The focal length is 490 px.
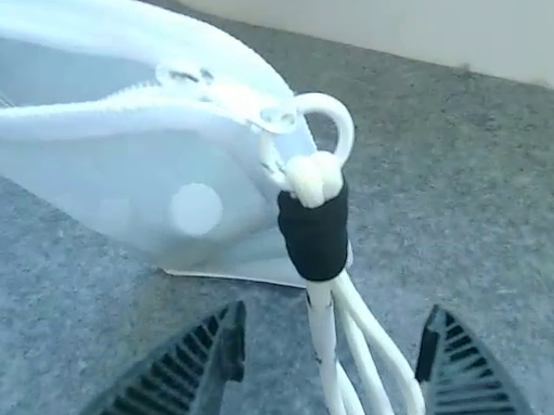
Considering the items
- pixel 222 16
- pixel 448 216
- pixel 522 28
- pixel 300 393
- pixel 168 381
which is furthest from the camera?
pixel 222 16

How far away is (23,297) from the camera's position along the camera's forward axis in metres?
0.316

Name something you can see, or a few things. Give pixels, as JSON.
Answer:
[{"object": "black sleeve", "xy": [314, 233]}]

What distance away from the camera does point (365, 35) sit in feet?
1.635

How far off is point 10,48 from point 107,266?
204 millimetres

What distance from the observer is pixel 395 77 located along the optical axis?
0.453 metres

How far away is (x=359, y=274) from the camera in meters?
0.291

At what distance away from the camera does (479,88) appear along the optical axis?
16.52 inches

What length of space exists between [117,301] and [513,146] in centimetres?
29.4

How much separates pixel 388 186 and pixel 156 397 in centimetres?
27.7

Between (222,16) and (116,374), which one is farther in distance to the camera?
(222,16)

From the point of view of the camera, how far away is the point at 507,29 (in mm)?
407

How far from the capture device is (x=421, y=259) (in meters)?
0.293

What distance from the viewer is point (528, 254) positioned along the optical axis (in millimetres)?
284

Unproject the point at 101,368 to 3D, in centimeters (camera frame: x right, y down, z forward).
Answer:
(-9.7, 8.9, 26.9)

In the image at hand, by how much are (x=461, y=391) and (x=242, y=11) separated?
1.905 ft

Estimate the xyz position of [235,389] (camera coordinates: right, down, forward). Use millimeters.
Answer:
(-21, 94, 249)

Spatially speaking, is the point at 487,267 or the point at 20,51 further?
the point at 487,267
